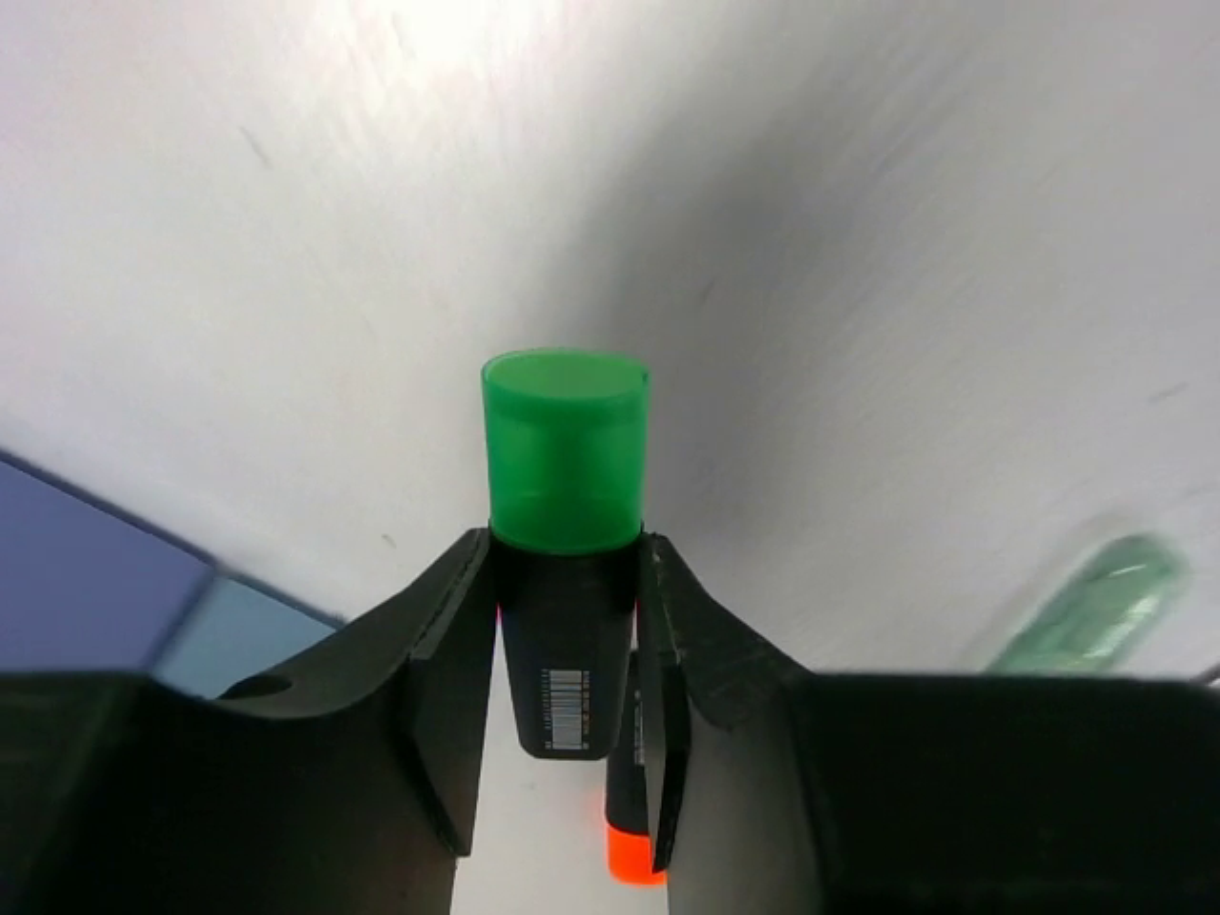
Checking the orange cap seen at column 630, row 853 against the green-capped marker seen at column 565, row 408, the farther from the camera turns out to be the orange cap.
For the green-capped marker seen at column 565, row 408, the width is 2.7 cm.
